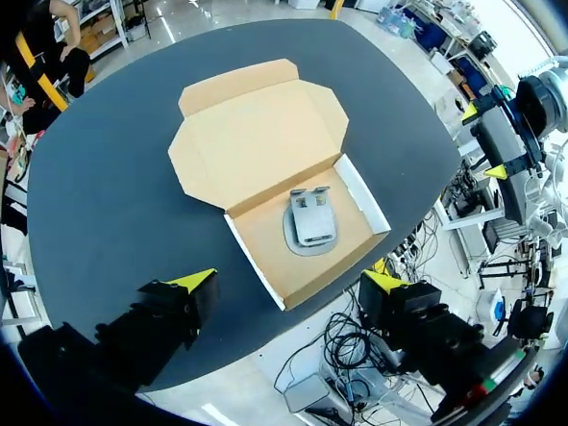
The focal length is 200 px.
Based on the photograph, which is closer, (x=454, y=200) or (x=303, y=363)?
(x=303, y=363)

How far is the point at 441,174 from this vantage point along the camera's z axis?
38.5 cm

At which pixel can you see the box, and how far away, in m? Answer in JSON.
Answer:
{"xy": [371, 201], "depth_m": 0.284}

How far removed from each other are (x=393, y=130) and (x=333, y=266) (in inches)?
12.80

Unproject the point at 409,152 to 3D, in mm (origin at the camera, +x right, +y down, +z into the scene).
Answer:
(279, -131, 373)

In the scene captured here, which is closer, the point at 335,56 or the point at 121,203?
the point at 121,203

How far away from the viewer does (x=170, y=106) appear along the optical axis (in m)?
0.301

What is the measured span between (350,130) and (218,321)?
396 millimetres

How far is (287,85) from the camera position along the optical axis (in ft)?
0.888

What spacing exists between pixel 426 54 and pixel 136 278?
4574 millimetres

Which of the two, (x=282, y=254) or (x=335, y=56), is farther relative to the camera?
(x=335, y=56)

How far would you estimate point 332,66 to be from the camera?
1.282ft

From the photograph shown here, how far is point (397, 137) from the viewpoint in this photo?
14.76 inches

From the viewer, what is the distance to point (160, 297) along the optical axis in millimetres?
65

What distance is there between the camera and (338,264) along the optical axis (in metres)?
0.287

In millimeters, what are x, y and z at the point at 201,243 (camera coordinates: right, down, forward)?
(-116, 44, 267)

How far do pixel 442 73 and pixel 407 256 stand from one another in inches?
133.97

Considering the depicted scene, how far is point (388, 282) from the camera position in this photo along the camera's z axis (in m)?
0.084
